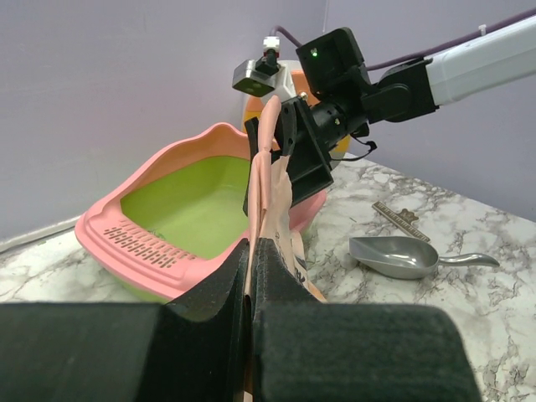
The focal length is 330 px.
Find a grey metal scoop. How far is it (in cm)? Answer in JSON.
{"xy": [400, 257], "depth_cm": 55.8}
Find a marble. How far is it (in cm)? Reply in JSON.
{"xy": [490, 301], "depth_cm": 49.3}
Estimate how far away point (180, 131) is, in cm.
70.7
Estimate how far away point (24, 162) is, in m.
0.522
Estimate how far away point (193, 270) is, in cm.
37.0
